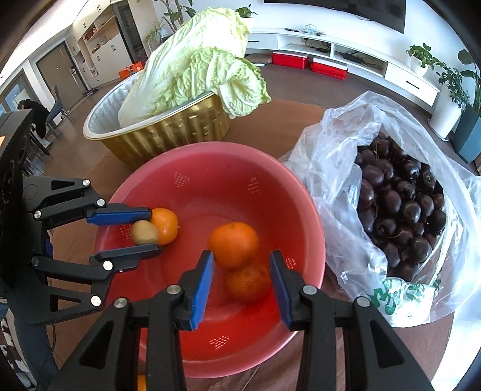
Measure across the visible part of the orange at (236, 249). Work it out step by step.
Actual size ~ 3.2 cm
Edge pixels: (223, 225), (245, 264)
Size in the image = sqrt((245 - 223)**2 + (264 - 225)**2) = 45 px
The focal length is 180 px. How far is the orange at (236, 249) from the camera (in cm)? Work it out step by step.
Depth = focal length * actual size / size in the image = 180 * 3.2 / 45 = 12.8 cm
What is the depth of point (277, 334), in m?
0.090
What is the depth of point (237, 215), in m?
0.186
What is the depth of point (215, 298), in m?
0.154
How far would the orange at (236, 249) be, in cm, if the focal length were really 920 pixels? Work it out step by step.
Depth = focal length * actual size / size in the image = 920 * 3.2 / 45 = 65.4 cm
